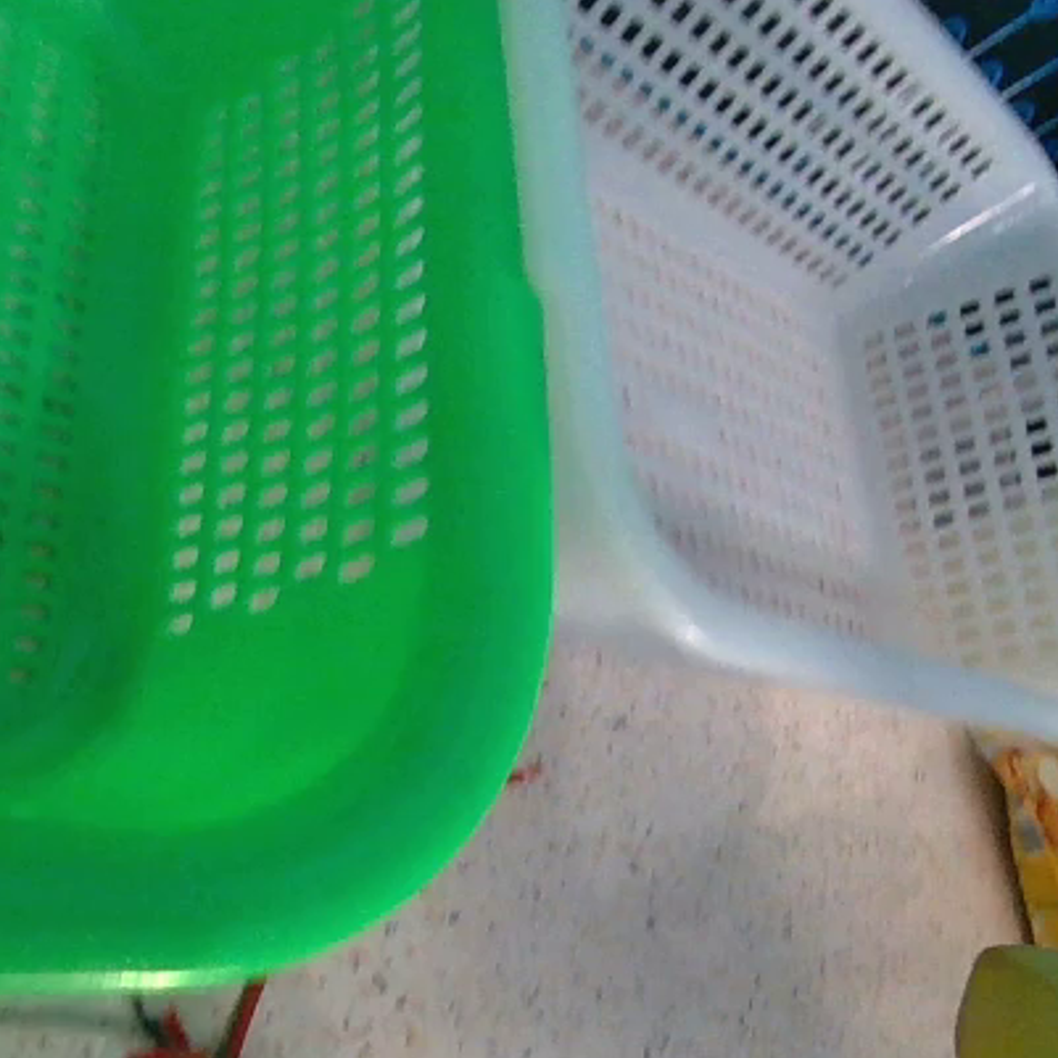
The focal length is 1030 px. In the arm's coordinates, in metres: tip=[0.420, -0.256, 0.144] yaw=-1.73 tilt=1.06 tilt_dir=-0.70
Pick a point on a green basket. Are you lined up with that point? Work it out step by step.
Green basket: pixel (72, 465)
Going straight down, the gripper lands at: (247, 1004)
Error right in the picture ≈ 0.001 m
Error up in the picture ≈ 0.109 m
Picture right, in the arm's axes = (cos(yaw), sin(yaw)) = (cos(-1.73), sin(-1.73)) = (-0.159, -0.987)
Picture up, in the arm's axes = (-sin(yaw), cos(yaw)) = (0.987, -0.159)
Move = error right × picture right + error up × picture up = 0.001 × (-0.159, -0.987) + 0.109 × (0.987, -0.159) = (0.107, -0.018) m
New position = tip + move = (0.420, -0.256) + (0.107, -0.018) = (0.527, -0.274) m
Distance to move = √(0.107² + (-0.018)²) = 0.109 m
Lined up (within 0.02 m)? 0.109 ≥ 0.02, so no
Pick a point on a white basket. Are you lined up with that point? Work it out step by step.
White basket: pixel (850, 455)
Going straight down, the gripper lands at: (247, 1004)
Error right in the picture ≈ 0.337 m
Error up in the picture ≈ 0.237 m
Picture right, in the arm's axes = (cos(yaw), sin(yaw)) = (cos(-1.73), sin(-1.73)) = (-0.159, -0.987)
Picture up, in the arm's axes = (-sin(yaw), cos(yaw)) = (0.987, -0.159)
Move = error right × picture right + error up × picture up = 0.337 × (-0.159, -0.987) + 0.237 × (0.987, -0.159) = (0.180, -0.370) m
New position = tip + move = (0.420, -0.256) + (0.180, -0.370) = (0.600, -0.626) m
Distance to move = √(0.180² + (-0.370)²) = 0.411 m
Lined up (within 0.02 m)? 0.411 ≥ 0.02, so no
